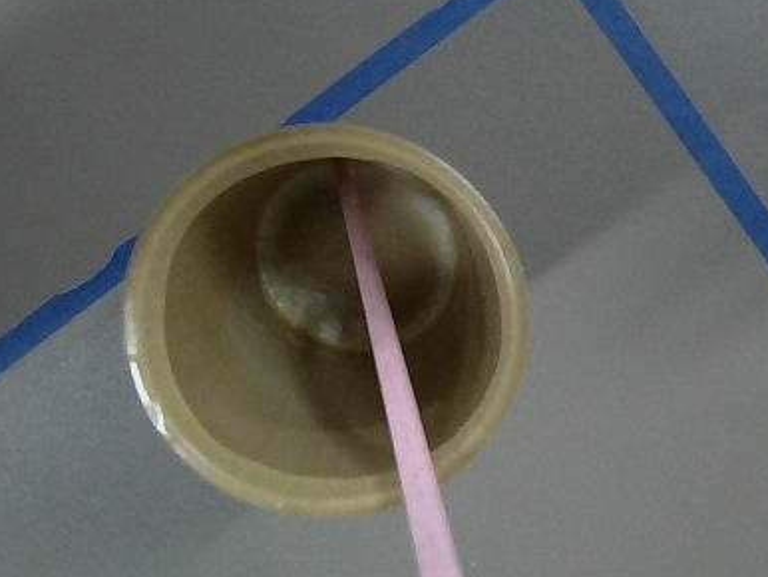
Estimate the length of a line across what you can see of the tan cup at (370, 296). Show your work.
Real size ≈ 8.2 cm
Opposite edges: (148, 408), (504, 230)
Apparent size = √((504 - 148)² + (408 - 230)²) = 398 px
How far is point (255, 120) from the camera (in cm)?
30.8
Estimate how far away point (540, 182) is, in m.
0.310
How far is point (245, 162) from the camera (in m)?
0.186
